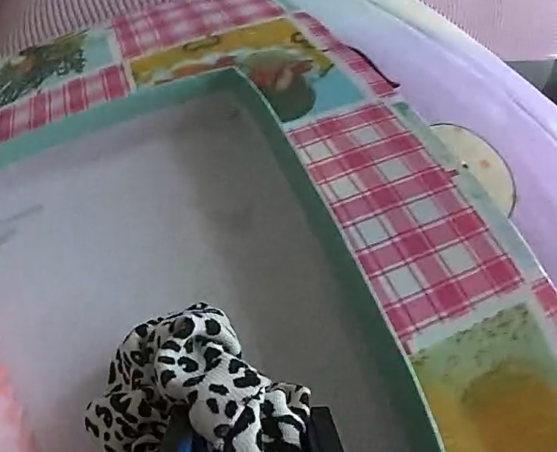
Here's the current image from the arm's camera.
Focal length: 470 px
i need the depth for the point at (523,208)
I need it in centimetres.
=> Close to 20.1 cm.
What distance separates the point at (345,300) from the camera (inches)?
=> About 6.4 in from the camera.
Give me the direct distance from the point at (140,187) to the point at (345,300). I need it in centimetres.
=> Roughly 11.5 cm in a straight line.
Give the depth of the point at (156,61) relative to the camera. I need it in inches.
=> 11.7 in from the camera.
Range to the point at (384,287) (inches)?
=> About 7.0 in.
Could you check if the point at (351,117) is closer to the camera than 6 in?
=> No
